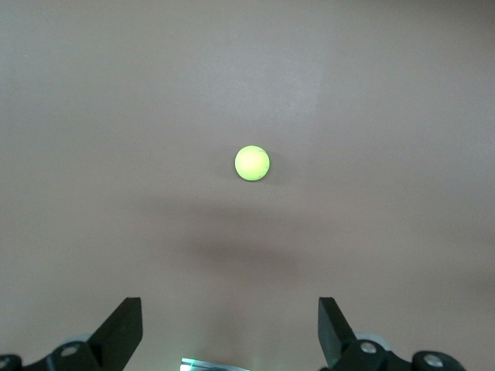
Along its own axes, the gripper should go toward the tennis ball at (251, 158) by one centimetre right and eight centimetres up.
The tennis ball at (251, 158) lies ahead of the gripper tips, along the gripper axis, by forty centimetres.
